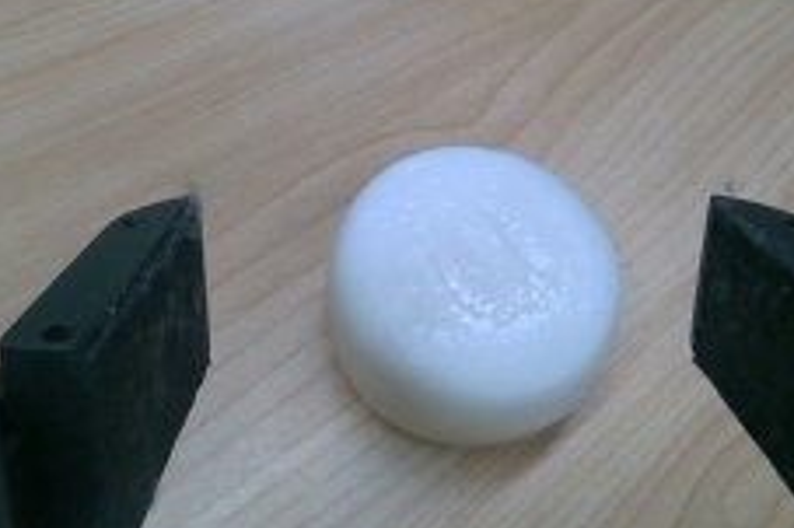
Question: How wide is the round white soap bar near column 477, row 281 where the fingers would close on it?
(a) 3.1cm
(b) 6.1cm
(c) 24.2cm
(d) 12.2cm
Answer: b

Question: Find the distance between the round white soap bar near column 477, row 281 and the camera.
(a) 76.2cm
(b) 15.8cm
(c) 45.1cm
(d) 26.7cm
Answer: b

